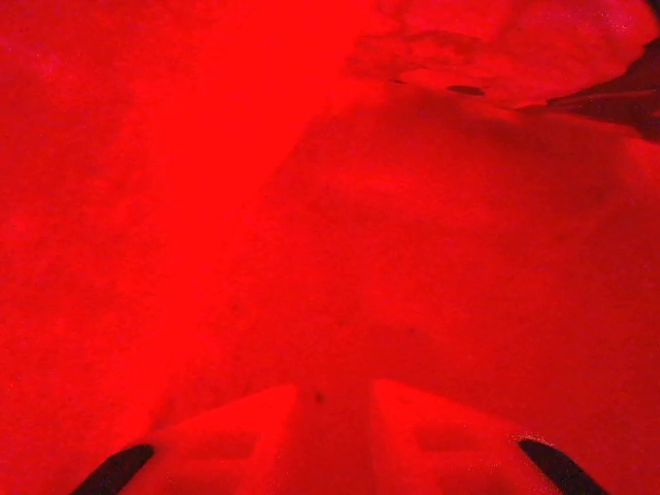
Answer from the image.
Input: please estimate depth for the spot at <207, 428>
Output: 2.8 inches
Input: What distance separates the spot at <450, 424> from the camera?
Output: 2.8 inches
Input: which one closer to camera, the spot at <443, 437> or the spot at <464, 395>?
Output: The spot at <443, 437>
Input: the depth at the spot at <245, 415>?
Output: 3.0 inches
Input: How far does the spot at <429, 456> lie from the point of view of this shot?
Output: 2.4 inches
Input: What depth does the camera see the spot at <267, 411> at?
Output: 3.0 inches
